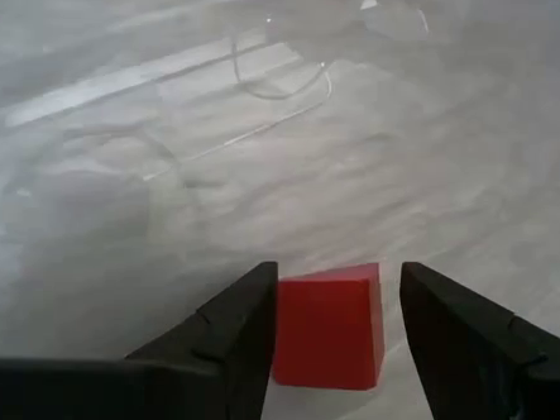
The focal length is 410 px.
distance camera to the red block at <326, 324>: 10.4cm.
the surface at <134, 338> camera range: 10.5cm.
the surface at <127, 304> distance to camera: 10.4cm.
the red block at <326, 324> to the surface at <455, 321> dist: 3.8cm.
